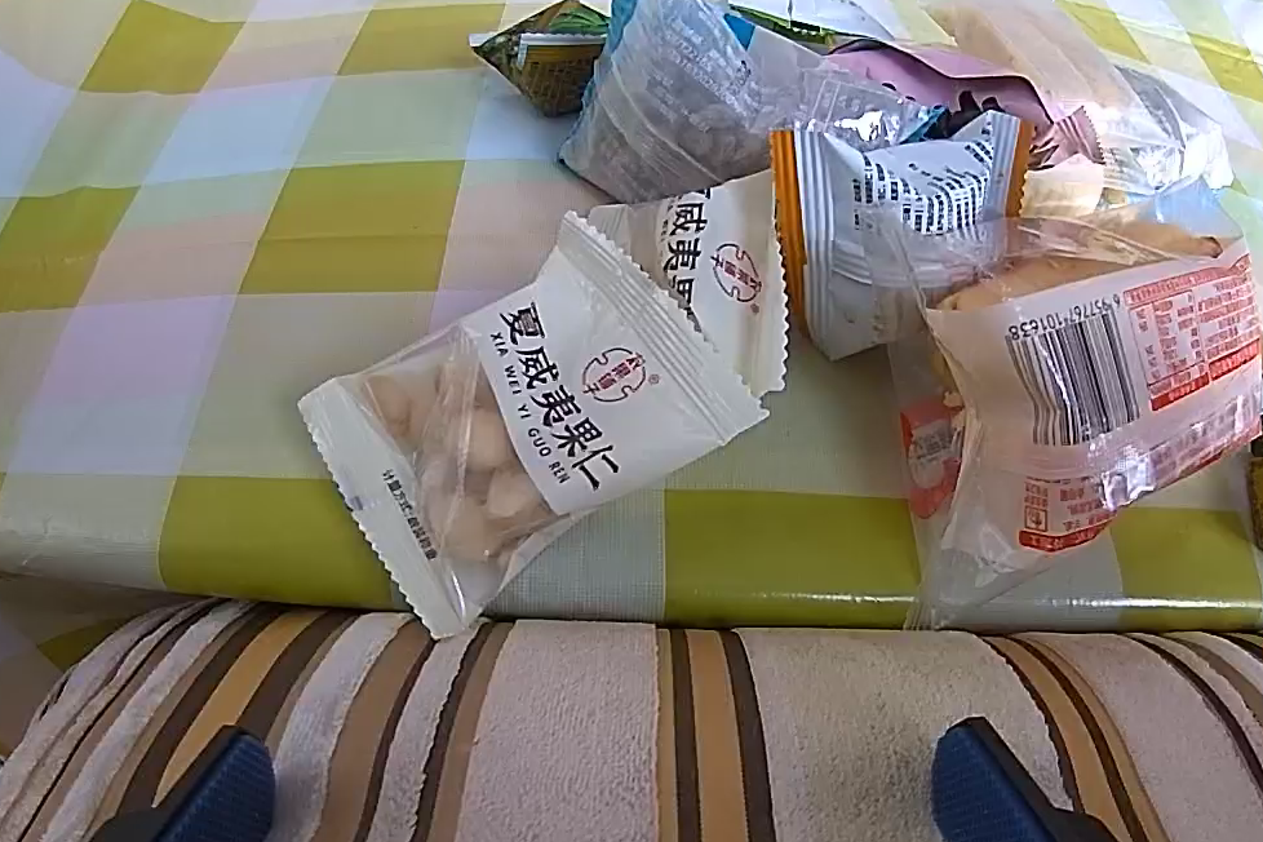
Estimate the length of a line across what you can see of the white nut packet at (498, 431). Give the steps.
Real size ~ 7.7 cm
Endpoints: (361, 528), (677, 306)
Size in the image = sqrt((677 - 361)**2 + (528 - 306)**2) = 386 px
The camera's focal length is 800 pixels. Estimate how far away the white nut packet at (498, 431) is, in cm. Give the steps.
Depth = focal length * real size / size in the image = 800 * 7.7 / 386 = 16.0 cm
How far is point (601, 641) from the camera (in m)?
0.14
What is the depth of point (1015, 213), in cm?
15.6
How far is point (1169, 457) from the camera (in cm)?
13.2
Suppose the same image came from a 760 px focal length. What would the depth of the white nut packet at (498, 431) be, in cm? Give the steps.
Depth = focal length * real size / size in the image = 760 * 7.7 / 386 = 15.2 cm
